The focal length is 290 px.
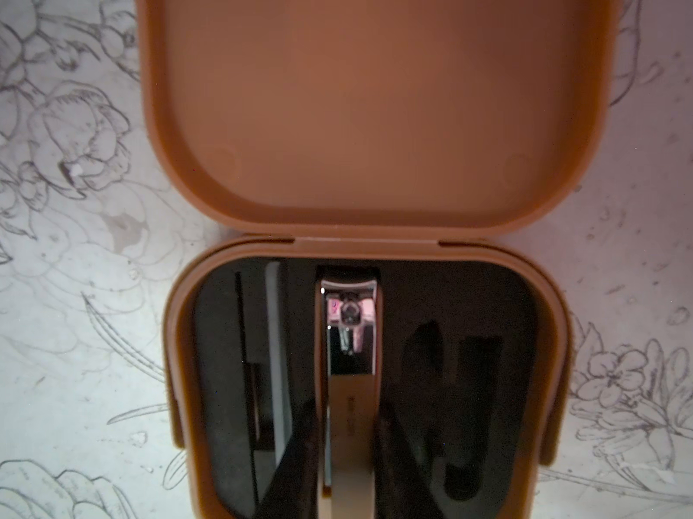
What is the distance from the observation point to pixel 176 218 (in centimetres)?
9.1

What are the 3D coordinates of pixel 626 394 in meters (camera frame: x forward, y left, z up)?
(0.102, -0.097, -0.044)

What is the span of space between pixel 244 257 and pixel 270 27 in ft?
0.18

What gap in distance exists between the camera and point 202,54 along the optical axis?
0.07 meters

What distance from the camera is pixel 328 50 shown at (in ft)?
0.24

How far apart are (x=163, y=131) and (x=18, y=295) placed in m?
0.08

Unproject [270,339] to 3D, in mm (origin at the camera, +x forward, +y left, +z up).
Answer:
(82, 21, -21)

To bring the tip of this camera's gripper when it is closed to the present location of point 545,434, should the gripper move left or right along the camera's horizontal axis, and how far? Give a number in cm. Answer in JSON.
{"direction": "right", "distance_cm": 5.8}

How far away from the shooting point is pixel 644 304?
0.09 metres

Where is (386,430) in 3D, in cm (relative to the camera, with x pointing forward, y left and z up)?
(7.3, -1.0, -4.0)

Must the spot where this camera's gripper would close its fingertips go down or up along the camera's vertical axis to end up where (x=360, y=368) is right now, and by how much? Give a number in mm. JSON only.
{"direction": "up", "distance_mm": 23}

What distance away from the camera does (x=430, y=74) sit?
7.4cm

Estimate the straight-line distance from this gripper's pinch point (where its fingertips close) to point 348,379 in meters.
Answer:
0.03

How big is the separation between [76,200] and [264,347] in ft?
0.24

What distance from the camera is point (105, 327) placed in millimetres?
101

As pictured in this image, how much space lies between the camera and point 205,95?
77 mm

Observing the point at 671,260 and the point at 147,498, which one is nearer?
the point at 671,260

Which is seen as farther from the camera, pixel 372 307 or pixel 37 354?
pixel 37 354

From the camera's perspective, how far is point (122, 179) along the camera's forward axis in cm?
8.8

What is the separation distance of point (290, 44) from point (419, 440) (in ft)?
0.36

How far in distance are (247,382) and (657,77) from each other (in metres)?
0.14

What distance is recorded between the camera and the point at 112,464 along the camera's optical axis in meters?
0.12

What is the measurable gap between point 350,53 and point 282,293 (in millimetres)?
61

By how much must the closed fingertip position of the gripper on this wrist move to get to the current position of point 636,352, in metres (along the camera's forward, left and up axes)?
(0.002, -0.096, 0.020)

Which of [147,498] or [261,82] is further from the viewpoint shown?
[147,498]
